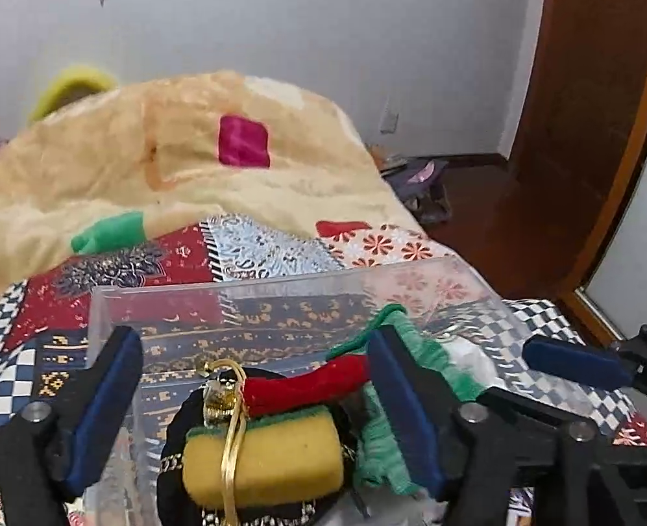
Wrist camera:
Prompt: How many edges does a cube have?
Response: A cube has twelve edges.

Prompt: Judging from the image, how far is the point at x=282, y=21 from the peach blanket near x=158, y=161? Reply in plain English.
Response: It's about 40.1 in.

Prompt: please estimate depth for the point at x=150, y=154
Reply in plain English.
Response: About 21.0 in.

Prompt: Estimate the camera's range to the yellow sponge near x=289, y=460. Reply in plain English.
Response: About 5.5 in.

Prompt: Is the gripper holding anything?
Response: No, the gripper's fingers are open and do not appear to be holding anything.

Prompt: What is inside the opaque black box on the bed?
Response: The box on the bed is actually clear plastic, not opaque black, and it holds a yellow sponge and other colourful items.

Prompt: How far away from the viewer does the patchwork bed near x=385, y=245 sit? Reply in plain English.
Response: Estimated at 21.0 in.

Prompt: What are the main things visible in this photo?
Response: Bed, blanket, clear plastic box, sponge, colourful items, gripper fingers, wall, door

